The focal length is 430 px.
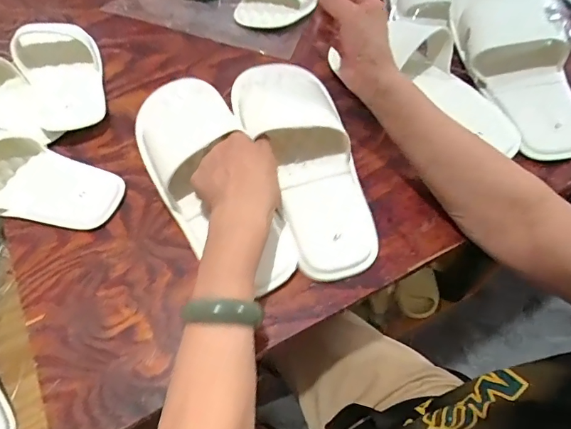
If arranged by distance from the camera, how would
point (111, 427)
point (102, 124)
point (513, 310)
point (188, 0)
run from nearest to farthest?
point (111, 427) < point (102, 124) < point (188, 0) < point (513, 310)

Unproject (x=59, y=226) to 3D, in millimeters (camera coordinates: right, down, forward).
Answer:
(-236, 12, 446)

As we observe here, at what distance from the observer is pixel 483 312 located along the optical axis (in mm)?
1104

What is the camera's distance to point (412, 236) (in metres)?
0.447

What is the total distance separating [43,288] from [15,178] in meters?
0.138

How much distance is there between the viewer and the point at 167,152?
0.450 meters

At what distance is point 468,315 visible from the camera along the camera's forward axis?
3.636 ft

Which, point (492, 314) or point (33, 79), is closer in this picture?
point (33, 79)

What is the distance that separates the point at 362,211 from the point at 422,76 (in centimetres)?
22.2

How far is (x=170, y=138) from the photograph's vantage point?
1.483 feet

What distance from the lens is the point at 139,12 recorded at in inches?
25.45

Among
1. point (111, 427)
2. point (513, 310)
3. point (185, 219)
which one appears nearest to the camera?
point (111, 427)

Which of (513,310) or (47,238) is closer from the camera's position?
(47,238)

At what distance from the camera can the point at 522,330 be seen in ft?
3.574

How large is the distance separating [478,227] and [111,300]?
35.6 cm

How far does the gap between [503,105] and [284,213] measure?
322 millimetres

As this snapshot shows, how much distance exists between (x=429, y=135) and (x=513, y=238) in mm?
124

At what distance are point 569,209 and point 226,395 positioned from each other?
13.17 inches

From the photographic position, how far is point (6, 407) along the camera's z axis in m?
0.395

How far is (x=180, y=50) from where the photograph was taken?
59.4cm

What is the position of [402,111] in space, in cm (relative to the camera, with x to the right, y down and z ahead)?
(11.6, -10.2, 42.5)

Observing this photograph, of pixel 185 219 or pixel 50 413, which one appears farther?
pixel 185 219

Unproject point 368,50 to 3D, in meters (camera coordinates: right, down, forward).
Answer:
(0.080, -0.159, 0.412)
